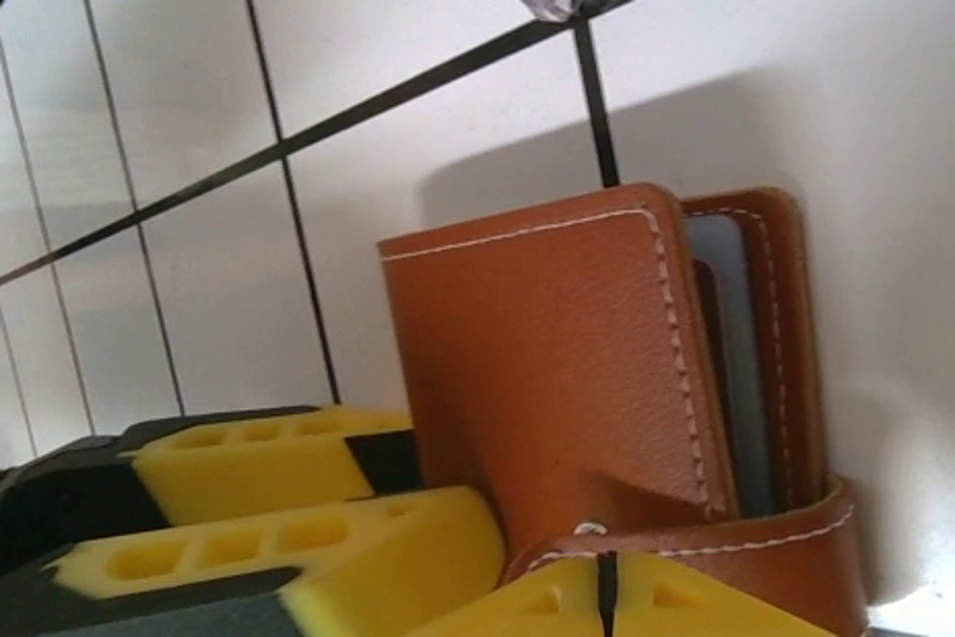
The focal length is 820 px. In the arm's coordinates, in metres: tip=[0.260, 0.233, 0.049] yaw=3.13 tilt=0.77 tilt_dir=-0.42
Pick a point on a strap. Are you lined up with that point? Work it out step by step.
Strap: at (758, 553)
Spot straight below the gripper: (702, 545)
Error right in the picture: about 0.007 m
Error up in the picture: about 0.000 m
Picture right, in the arm's axes = (cos(yaw), sin(yaw)) = (cos(3.13), sin(3.13)) = (-1.000, 0.012)
Picture up, in the arm's axes = (-sin(yaw), cos(yaw)) = (-0.012, -1.000)
Move = error right * picture right + error up * picture up = 0.007 * (-1.000, 0.012) + 0.000 * (-0.012, -1.000) = (-0.007, 0.000) m
New position = tip + move = (0.260, 0.233) + (-0.007, 0.000) = (0.253, 0.233) m
Distance to move = sqrt((-0.007)^2 + 0.000^2) = 0.007 m
Lined up (within 0.02 m)? 0.007 < 0.02, so yes
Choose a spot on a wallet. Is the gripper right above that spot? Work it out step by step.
Wallet: at (531, 357)
Spot straight below the gripper: (702, 545)
Error right in the picture: about -0.033 m
Error up in the picture: about 0.020 m
Picture right, in the arm's axes = (cos(yaw), sin(yaw)) = (cos(3.13), sin(3.13)) = (-1.000, 0.012)
Picture up, in the arm's axes = (-sin(yaw), cos(yaw)) = (-0.012, -1.000)
Move = error right * picture right + error up * picture up = -0.033 * (-1.000, 0.012) + 0.020 * (-0.012, -1.000) = (0.033, -0.020) m
New position = tip + move = (0.260, 0.233) + (0.033, -0.020) = (0.293, 0.213) m
Distance to move = sqrt(0.033^2 + (-0.020)^2) = 0.039 m
Lined up (within 0.02 m)? 0.039 >= 0.02, so no
